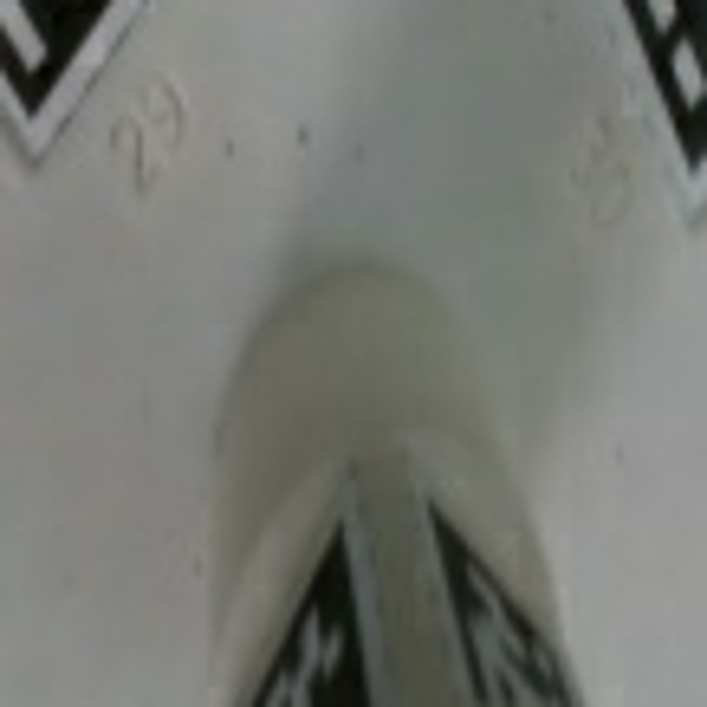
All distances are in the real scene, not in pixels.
pixel x=347, y=119 to pixel x=256, y=457 straight line: 1.1in
viewer distance to pixel x=612, y=671: 6.3in
depth reading for pixel x=347, y=119: 5.2in
